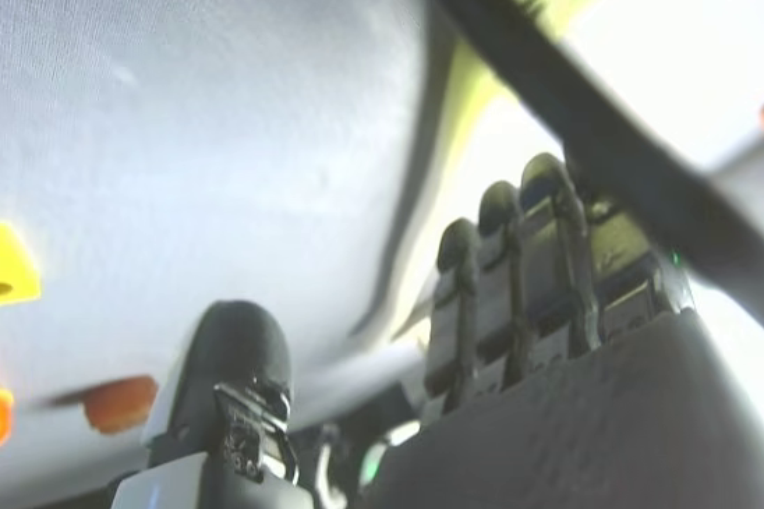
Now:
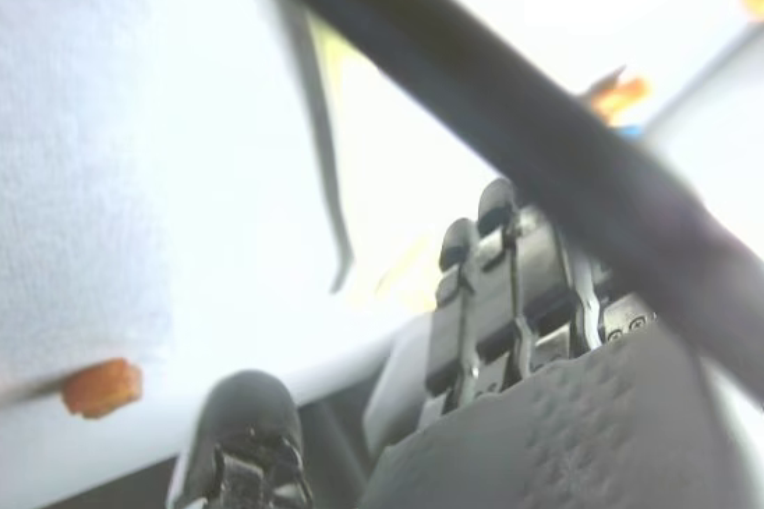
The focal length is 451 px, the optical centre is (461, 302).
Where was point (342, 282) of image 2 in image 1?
[366, 324]
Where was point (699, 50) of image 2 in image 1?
[719, 154]
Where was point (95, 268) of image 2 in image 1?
[166, 291]
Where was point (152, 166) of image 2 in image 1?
[257, 208]
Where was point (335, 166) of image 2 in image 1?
[402, 222]
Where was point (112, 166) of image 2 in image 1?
[224, 205]
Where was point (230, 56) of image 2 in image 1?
[360, 127]
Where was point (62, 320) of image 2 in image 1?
[113, 335]
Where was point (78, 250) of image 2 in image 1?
[160, 274]
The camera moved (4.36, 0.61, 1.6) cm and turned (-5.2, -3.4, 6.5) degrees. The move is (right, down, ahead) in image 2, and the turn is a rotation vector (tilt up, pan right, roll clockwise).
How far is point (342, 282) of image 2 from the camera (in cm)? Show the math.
Match in image 1: (366, 324)
Lens distortion: small
Without the rotation = (366, 324) rotated by (5.2, 3.4, -6.5) degrees = (394, 292)
Parallax in x = 394 - 342 = 52 px
Pixels from centre = 394 - 461 = -67 px
Depth = (focal length × move right - pixels from centre × move ahead) / parallax = (451 × 4.36 - (-67) × 1.6) / 52 = (1966.36 - (-107.2)) / 52 = 2073.56 / 52 = 39.9 cm
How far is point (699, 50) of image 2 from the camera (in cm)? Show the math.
Match in image 1: (719, 154)
Lens distortion: small
Without the rotation = (719, 154) rotated by (5.2, 3.4, -6.5) degrees = (744, 68)
Parallax in x = 744 - 699 = 45 px
Pixels from centre = 744 - 461 = 283 px
Depth = (focal length × move right - pixels from centre × move ahead) / parallax = (451 × 4.36 - 283 × 1.6) / 45 = (1966.36 - 452.8) / 45 = 1513.56 / 45 = 33.6 cm
